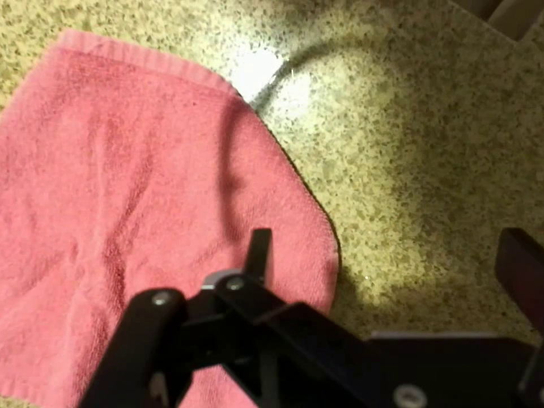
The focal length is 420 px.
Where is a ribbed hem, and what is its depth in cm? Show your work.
Pixel: (87, 43)
Endpoints: (60, 36), (226, 81)
Size in the image = √((226 − 60)² + (81 − 36)²) = 172 px
True size ≈ 11.2 cm
Depth = focal length × true size ÷ size in the image = 420 × 11.2 ÷ 172 = 27.3 cm
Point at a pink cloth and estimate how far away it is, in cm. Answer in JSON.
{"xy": [130, 173], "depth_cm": 28.6}
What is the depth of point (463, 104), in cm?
26.8
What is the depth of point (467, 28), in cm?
26.4
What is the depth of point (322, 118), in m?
0.276
